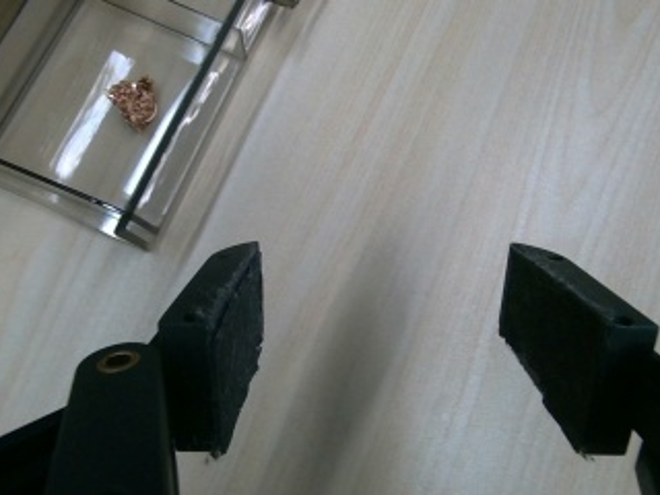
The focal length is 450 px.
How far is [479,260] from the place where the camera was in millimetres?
158

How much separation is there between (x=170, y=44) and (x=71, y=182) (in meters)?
0.06

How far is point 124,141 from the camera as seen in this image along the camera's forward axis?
0.16m

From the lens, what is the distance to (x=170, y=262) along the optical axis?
6.08 inches

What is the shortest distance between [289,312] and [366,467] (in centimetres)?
5.6

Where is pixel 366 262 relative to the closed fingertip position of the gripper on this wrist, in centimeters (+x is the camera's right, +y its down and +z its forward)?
(-0.1, -0.2, 4.4)

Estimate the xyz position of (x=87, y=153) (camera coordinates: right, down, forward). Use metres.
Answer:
(-0.085, -0.033, 0.160)

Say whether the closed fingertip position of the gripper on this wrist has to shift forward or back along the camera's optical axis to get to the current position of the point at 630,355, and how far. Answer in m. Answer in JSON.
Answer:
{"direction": "back", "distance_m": 0.045}

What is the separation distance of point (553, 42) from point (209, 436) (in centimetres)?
18.8

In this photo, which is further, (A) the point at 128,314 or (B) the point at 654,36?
(B) the point at 654,36

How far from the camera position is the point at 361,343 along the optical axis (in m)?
0.15

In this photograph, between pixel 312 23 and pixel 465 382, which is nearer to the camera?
pixel 465 382

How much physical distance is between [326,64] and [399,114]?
33 mm

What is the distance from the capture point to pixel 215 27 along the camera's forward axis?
0.560 feet

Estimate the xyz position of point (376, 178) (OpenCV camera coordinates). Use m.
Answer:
(0.017, -0.025, 0.162)

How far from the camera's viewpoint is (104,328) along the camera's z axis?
0.492ft

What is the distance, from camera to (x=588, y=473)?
5.79 inches

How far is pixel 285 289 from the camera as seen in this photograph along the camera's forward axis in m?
0.15

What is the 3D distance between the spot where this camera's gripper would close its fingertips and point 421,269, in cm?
4.8

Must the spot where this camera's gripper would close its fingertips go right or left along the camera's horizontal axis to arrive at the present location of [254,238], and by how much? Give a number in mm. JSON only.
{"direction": "left", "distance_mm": 39}

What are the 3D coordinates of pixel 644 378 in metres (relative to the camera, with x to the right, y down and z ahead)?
(0.050, 0.021, 0.068)

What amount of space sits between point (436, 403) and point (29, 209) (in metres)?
0.15

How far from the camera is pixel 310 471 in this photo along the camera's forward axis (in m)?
0.14

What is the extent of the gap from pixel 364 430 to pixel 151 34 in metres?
0.16
